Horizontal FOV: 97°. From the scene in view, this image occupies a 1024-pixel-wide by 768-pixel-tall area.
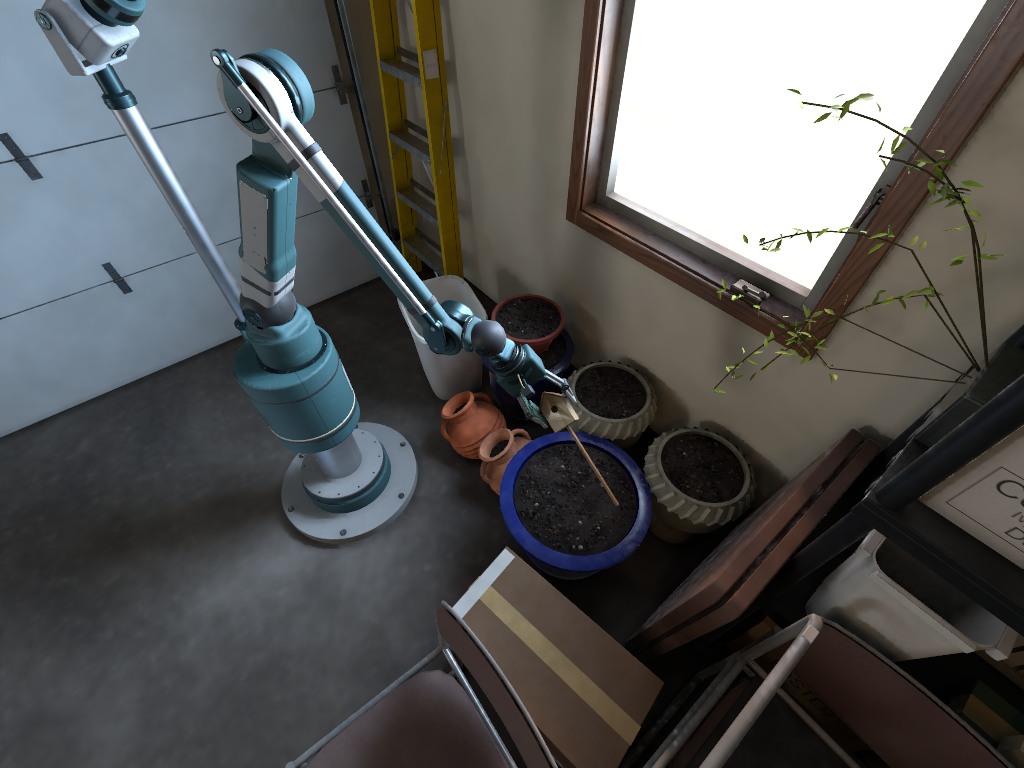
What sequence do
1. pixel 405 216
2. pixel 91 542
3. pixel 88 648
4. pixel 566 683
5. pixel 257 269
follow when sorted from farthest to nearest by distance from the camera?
pixel 405 216
pixel 91 542
pixel 88 648
pixel 566 683
pixel 257 269

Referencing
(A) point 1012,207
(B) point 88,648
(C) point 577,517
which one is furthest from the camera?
(B) point 88,648

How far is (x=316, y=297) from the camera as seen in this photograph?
2.735m

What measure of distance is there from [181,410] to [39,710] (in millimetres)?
1210

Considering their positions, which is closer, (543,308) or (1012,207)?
(1012,207)

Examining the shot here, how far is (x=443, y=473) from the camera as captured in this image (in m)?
1.995

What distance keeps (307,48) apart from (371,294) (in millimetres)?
1236

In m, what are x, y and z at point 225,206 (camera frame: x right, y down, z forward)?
(-1.357, -0.840, 2.151)

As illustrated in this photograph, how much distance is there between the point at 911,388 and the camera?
1097 millimetres

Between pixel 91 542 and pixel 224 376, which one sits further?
pixel 224 376

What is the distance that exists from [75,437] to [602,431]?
2430 mm

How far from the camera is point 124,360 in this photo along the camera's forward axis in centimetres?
226.9

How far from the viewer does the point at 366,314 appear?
2.698 meters

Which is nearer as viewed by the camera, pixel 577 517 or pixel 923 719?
pixel 923 719

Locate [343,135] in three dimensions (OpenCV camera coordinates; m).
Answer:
(-0.851, -1.255, 2.294)

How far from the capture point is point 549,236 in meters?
1.906

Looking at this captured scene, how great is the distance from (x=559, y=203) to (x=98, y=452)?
233.3 centimetres

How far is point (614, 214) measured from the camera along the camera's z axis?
1.650 metres

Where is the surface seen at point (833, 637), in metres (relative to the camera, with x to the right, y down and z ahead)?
(0.652, 0.514, 0.921)

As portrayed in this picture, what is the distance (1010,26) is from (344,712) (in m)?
2.198

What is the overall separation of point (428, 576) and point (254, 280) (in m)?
1.186

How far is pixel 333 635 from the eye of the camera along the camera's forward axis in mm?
1581

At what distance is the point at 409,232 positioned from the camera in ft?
8.785
